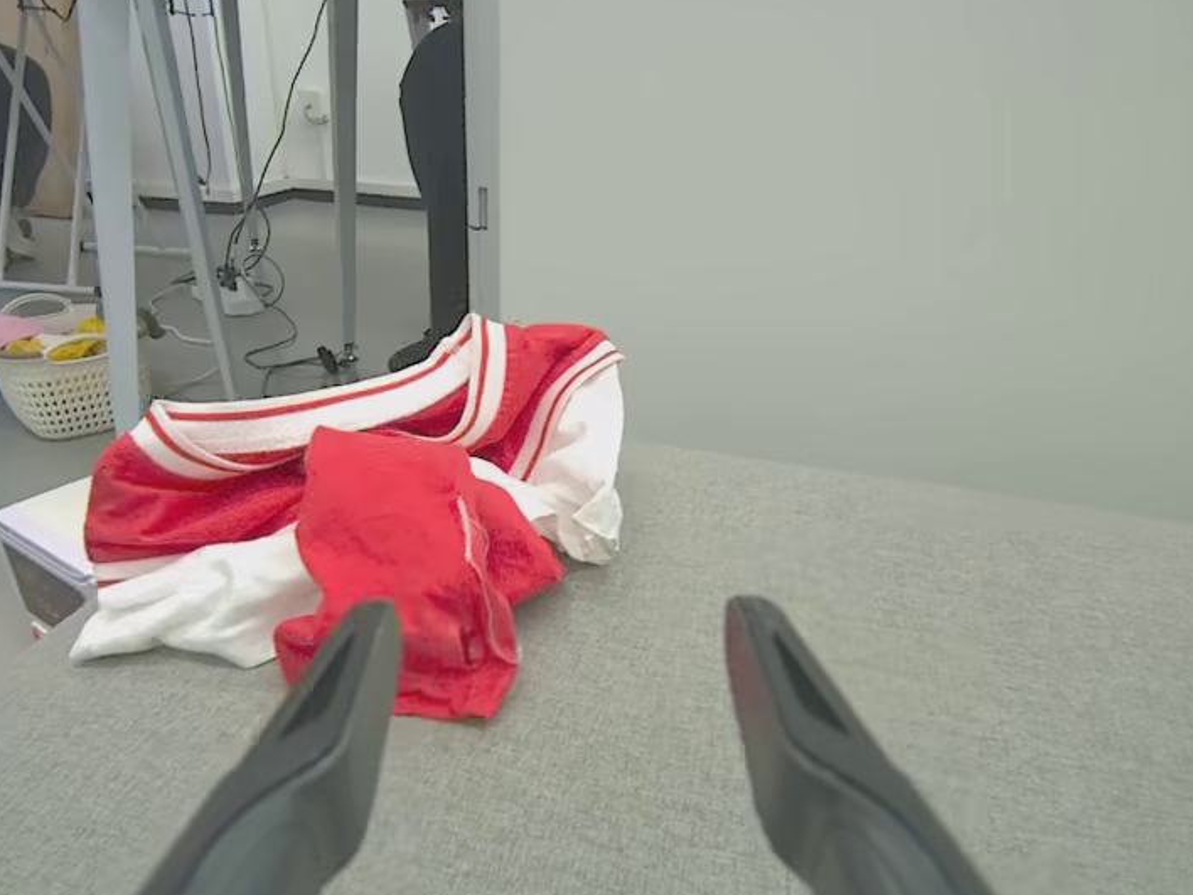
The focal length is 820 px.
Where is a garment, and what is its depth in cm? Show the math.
Location: (369, 498)
Endpoints: (302, 558), (528, 597)
Size in the image = √((528 − 302)² + (597 − 558)²) = 229 px
Real size ≈ 7.9 cm
Distance = focal length × real size ÷ size in the image = 820 × 7.9 ÷ 229 = 28.3 cm
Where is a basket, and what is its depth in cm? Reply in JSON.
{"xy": [66, 369], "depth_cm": 115.4}
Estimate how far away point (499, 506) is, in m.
0.297
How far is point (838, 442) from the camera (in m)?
0.647
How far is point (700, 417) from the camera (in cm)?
67.9
